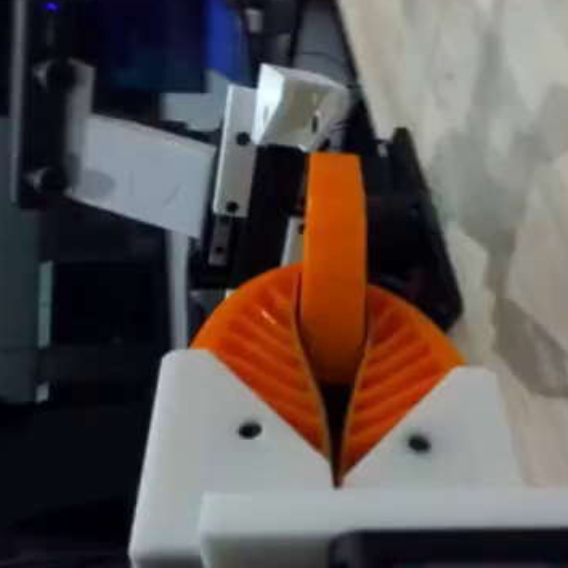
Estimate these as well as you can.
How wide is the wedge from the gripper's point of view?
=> 0.020 meters
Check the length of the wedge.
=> 0.074 meters
